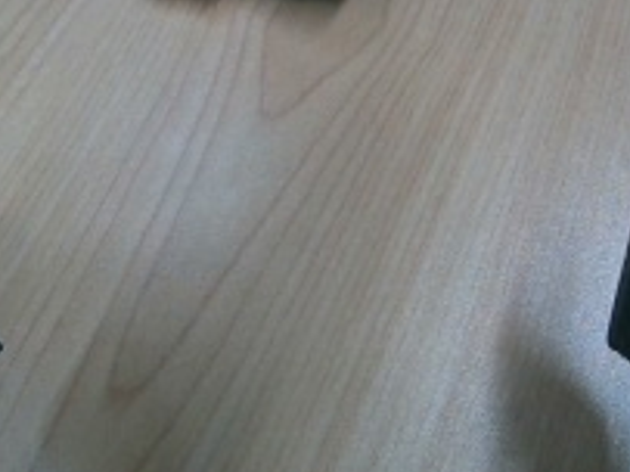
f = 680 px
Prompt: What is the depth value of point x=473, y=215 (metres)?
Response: 0.122

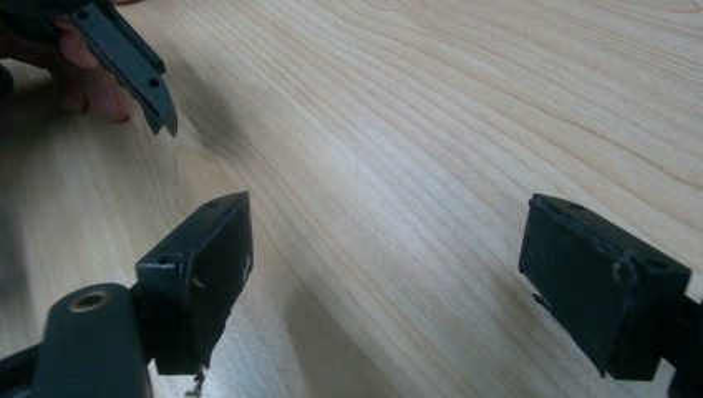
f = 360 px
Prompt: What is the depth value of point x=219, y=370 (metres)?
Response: 0.105

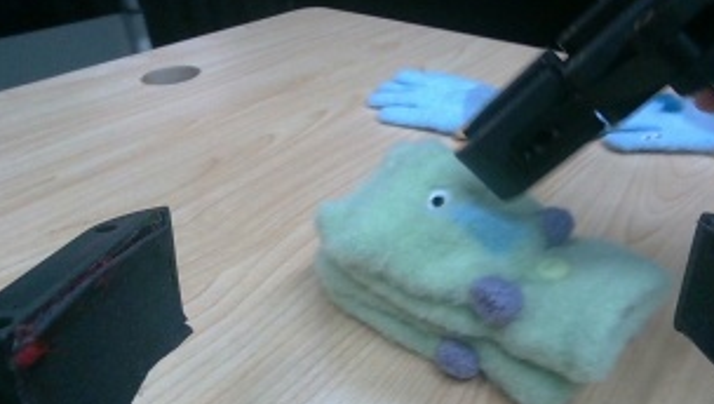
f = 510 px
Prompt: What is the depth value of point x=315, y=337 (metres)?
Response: 0.194

